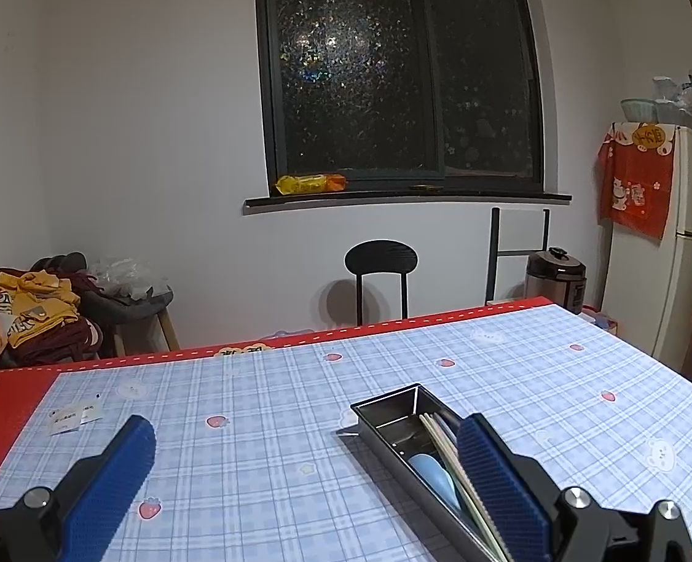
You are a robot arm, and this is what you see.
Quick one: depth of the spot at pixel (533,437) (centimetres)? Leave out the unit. 39.1
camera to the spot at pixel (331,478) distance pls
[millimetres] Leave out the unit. 351
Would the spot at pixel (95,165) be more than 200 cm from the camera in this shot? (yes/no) No
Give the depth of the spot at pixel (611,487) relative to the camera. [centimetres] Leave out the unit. 28.8
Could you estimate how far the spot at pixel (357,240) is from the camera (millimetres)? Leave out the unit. 1439
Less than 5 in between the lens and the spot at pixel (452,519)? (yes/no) No
